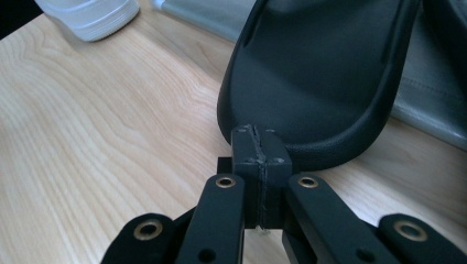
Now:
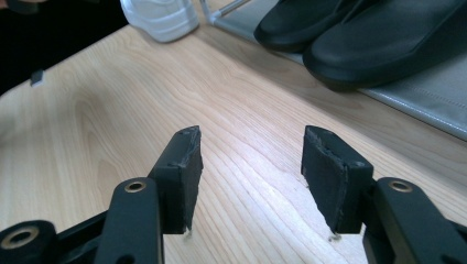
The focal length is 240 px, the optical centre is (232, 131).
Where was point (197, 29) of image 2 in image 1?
[137, 17]
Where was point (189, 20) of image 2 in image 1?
[125, 5]
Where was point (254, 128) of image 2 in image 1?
hidden
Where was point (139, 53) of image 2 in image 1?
[55, 60]
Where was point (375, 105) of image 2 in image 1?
[433, 154]
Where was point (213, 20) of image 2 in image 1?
[160, 3]
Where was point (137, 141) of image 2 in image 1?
[43, 231]
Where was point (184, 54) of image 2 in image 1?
[119, 60]
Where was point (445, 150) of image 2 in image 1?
out of view
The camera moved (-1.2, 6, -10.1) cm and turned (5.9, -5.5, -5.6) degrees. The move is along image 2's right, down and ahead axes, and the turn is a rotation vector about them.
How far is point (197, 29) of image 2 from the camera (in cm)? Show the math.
Same point in image 1: (137, 17)
Lens distortion: small
Without the rotation = (137, 17) rotated by (-5.9, 5.5, 5.6) degrees = (176, 42)
Parallax in x = 176 - 197 = -21 px
Pixels from centre = 176 - 232 = -56 px
Depth = (focal length * move right - pixels from centre * move ahead) / parallax = (240 * (-1.2) - (-56) * (-10.1)) / (-21) = (-288 - 565.6) / (-21) = -853.6 / (-21) = 40.6 cm
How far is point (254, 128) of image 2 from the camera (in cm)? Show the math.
Same point in image 1: hidden, so can't triangulate
Depth by eye ~ 23.3 cm
